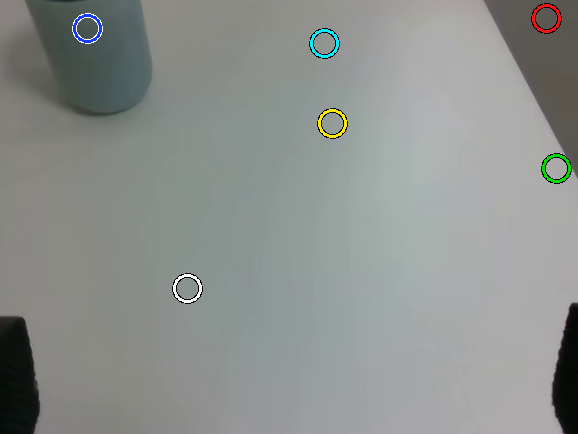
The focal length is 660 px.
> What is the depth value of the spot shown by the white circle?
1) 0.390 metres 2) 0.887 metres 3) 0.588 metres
1
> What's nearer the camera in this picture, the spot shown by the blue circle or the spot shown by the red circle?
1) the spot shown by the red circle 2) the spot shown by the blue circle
2
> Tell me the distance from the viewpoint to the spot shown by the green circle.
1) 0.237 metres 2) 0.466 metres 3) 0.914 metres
2
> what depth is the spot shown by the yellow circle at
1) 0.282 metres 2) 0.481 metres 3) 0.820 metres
2
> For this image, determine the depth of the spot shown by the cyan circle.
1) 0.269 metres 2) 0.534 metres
2
